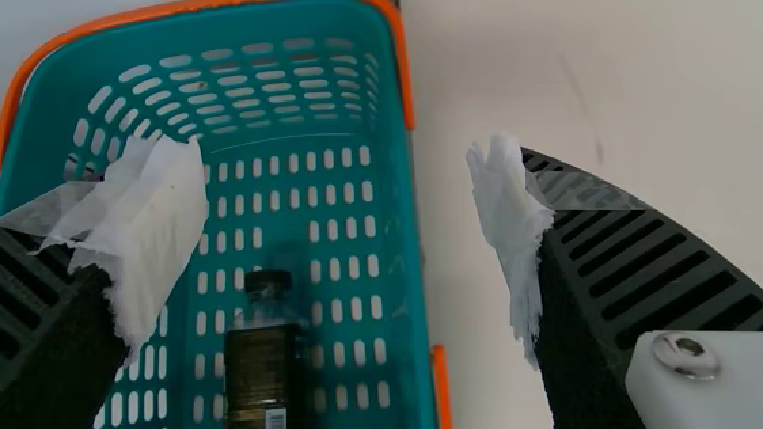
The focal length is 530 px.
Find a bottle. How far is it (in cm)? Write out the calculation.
Position in the image: (266, 387)
Edges: (226, 380), (306, 378)
Size in the image = √((306 − 226)² + (380 − 378)²) = 80 px
True size ≈ 6.2 cm
Depth = focal length × true size ÷ size in the image = 530 × 6.2 ÷ 80 = 41.1 cm
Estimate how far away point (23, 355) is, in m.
0.074
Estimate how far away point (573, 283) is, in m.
0.084
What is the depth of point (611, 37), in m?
0.394
